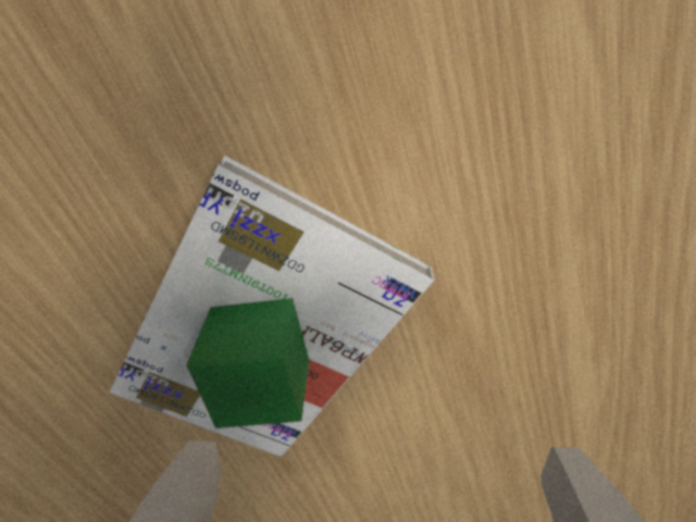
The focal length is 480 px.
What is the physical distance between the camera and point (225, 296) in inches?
10.09

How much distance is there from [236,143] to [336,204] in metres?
0.056

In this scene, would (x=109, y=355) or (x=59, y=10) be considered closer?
(x=59, y=10)

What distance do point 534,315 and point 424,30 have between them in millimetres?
166

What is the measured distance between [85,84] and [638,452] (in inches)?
16.02

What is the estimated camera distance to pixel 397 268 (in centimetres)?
24.4

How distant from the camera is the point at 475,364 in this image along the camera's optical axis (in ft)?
0.975

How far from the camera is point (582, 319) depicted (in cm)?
27.6

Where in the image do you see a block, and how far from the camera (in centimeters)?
(251, 363), 22.0 centimeters

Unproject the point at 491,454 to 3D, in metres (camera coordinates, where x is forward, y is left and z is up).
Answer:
(0.345, -0.103, -0.139)

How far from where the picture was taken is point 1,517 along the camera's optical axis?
1.330ft

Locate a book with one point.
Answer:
(265, 262)

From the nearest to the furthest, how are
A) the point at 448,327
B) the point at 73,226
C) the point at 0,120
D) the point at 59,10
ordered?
the point at 59,10 < the point at 0,120 < the point at 73,226 < the point at 448,327

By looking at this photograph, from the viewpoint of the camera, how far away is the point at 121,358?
0.987 ft

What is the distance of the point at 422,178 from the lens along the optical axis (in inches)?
9.09

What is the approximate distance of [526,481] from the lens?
362 mm

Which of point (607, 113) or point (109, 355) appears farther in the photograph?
point (109, 355)

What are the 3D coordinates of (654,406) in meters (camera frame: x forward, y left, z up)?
(0.314, -0.200, -0.095)

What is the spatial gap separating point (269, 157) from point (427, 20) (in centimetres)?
9.1
